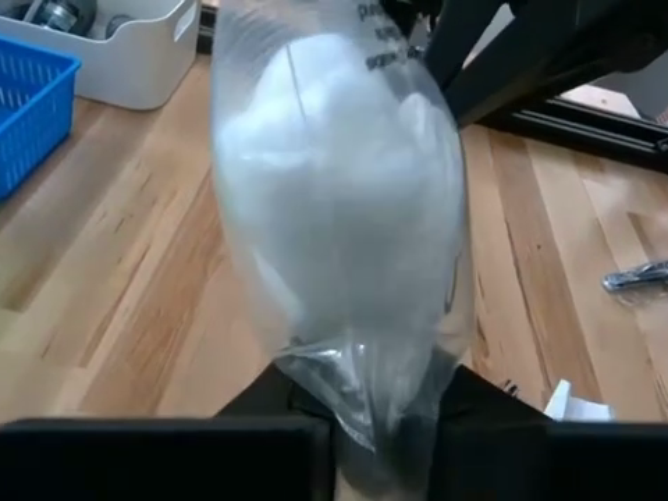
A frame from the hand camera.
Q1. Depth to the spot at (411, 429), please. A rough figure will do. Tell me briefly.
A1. The estimated depth of the spot at (411, 429) from the camera is 6 cm.

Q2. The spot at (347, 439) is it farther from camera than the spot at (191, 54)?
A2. No.

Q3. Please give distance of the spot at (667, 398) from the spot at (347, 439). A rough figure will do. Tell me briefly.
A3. The spot at (347, 439) lies at a distance from the spot at (667, 398) of about 33 cm.

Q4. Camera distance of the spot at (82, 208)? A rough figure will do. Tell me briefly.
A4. The distance between the lens and the spot at (82, 208) is 30 cm.

